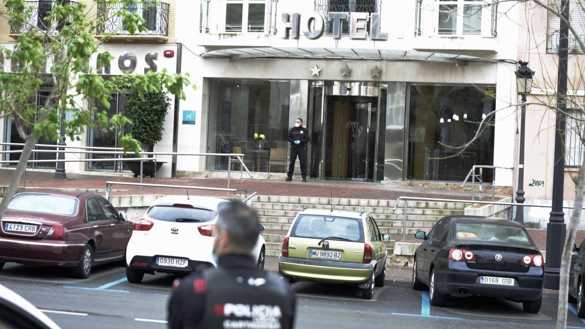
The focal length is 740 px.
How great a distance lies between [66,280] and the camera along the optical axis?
12133 mm

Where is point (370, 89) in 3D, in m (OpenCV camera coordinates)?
(2.69, -2.58, 25.28)

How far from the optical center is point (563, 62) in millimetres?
11969

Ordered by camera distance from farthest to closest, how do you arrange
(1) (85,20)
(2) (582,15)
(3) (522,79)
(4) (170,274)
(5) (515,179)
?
(5) (515,179)
(3) (522,79)
(4) (170,274)
(2) (582,15)
(1) (85,20)

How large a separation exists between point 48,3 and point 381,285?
18.6 meters

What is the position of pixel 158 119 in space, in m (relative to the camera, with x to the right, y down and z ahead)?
(-4.61, -1.56, 25.38)

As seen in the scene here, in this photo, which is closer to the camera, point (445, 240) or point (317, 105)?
point (445, 240)

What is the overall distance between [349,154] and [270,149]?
9.23ft

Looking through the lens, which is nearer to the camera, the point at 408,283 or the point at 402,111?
the point at 408,283

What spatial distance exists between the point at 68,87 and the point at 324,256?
568 cm

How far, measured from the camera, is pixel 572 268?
1246 centimetres

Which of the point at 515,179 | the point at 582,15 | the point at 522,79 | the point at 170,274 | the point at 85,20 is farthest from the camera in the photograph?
the point at 515,179

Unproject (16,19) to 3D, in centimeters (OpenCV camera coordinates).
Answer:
(-302, -159, 806)

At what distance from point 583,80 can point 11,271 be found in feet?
31.8

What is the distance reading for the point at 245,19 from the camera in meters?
25.0

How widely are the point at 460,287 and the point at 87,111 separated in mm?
6209

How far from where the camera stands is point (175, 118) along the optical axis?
2612cm

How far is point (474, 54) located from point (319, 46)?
5069 mm

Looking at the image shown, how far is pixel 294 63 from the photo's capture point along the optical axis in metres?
25.5

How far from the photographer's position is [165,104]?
1013 inches

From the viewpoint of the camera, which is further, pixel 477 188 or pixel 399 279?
pixel 477 188

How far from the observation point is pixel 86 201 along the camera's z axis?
1284cm

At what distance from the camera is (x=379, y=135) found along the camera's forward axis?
2544 centimetres
